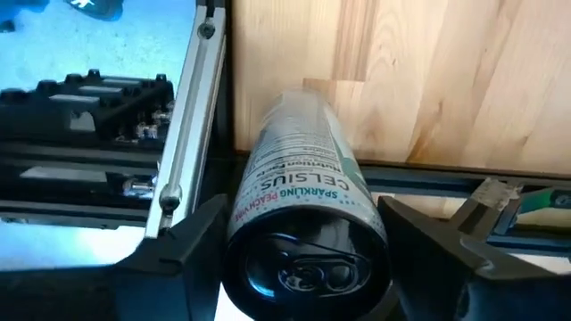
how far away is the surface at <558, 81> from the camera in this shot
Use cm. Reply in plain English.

Depth: 21.3 centimeters.

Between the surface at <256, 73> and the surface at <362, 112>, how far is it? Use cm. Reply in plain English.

8.9 centimeters

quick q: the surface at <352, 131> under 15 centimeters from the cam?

Nope

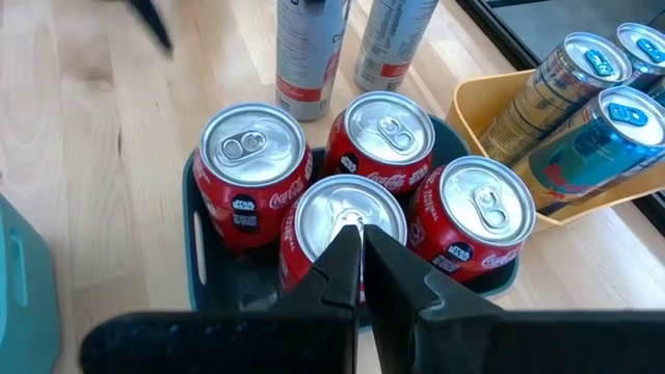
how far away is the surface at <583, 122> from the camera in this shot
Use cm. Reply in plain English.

Depth: 23.1 centimeters.

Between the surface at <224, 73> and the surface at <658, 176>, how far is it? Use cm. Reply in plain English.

43.6 centimeters

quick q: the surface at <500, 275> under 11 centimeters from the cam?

Nope

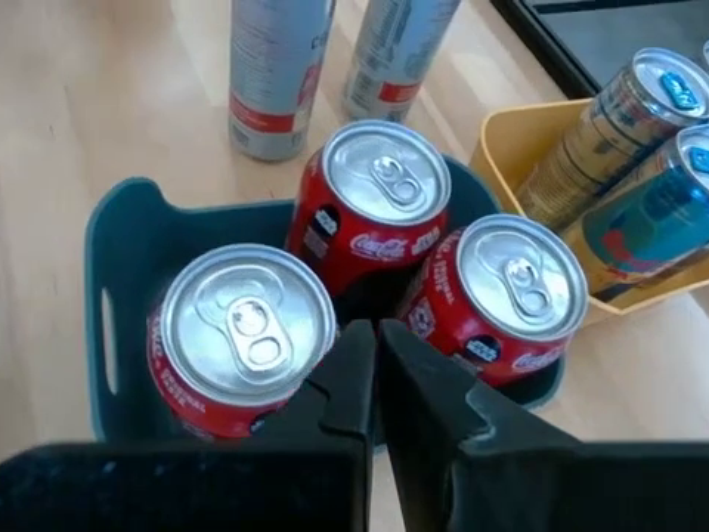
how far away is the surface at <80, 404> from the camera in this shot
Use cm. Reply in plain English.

Depth: 23.8 centimeters.

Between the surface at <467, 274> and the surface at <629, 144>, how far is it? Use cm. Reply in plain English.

16.1 centimeters

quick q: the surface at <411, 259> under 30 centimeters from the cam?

Yep

